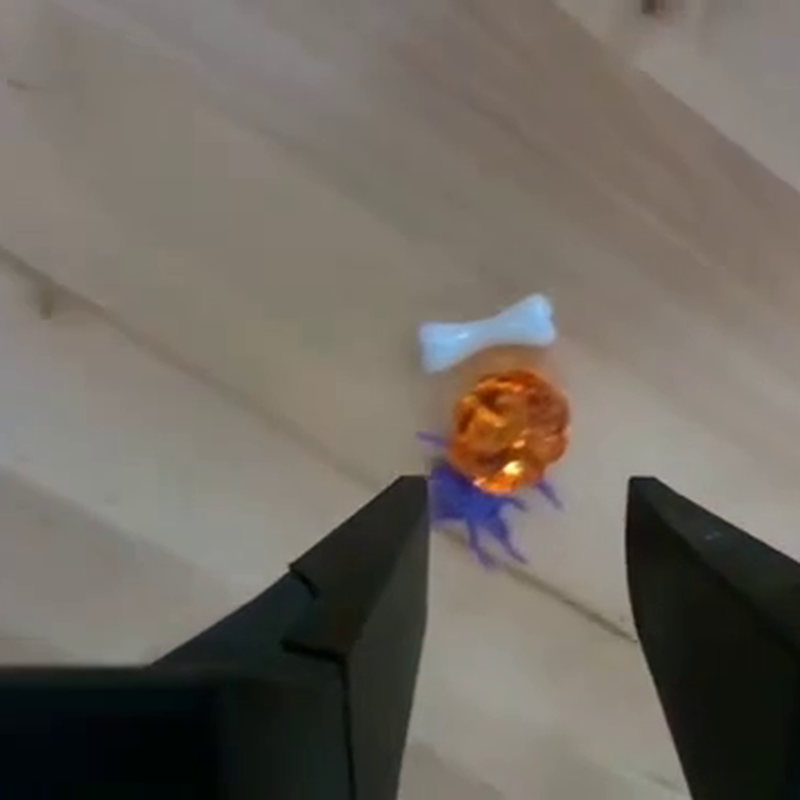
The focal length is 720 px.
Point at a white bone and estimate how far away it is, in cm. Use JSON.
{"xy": [487, 334], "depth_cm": 13.2}
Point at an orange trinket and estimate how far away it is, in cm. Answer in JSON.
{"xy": [507, 427], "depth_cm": 13.2}
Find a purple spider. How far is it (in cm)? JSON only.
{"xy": [478, 510], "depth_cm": 15.0}
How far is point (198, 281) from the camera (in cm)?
13.1
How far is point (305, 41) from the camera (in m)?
0.114
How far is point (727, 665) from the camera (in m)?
0.074
